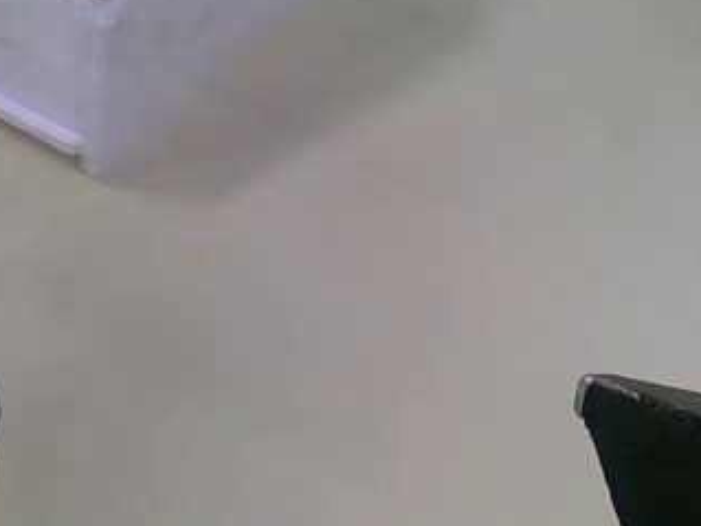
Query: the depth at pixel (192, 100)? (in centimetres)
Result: 35.8 cm
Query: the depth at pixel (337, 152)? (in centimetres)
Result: 36.0 cm
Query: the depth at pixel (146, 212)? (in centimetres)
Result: 31.2 cm
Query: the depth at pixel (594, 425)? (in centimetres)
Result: 10.3 cm
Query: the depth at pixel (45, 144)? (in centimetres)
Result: 32.3 cm
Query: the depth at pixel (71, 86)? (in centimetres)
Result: 29.5 cm
